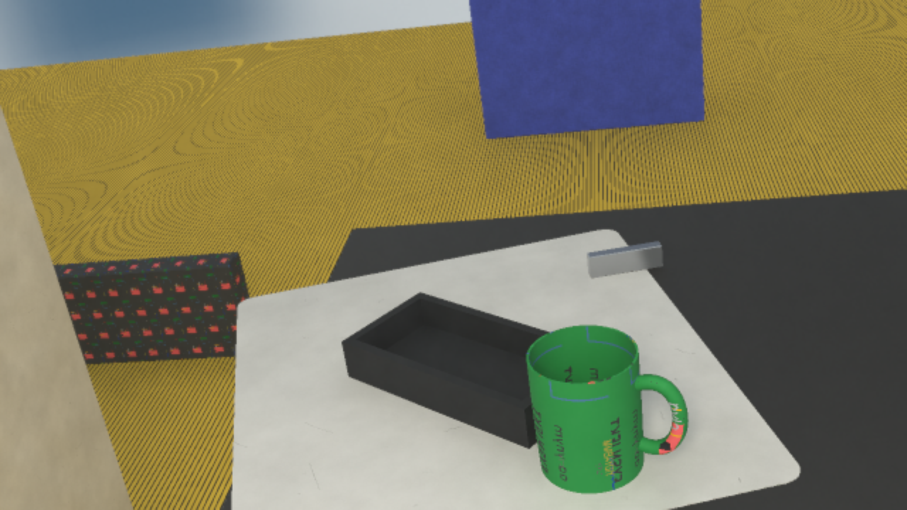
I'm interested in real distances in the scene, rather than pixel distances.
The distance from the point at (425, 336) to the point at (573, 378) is 18.5cm.
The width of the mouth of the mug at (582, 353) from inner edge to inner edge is 6.8cm.
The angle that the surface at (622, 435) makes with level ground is 89°.
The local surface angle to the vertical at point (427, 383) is 1°.
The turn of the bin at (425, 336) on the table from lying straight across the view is 41°.
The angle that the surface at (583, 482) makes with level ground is 88°.
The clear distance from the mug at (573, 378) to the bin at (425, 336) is 0.9cm.
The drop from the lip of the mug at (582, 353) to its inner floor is 7.9cm.
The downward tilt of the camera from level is 26°.
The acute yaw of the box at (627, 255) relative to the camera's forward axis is 88°.
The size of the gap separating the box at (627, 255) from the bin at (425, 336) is 13.5cm.
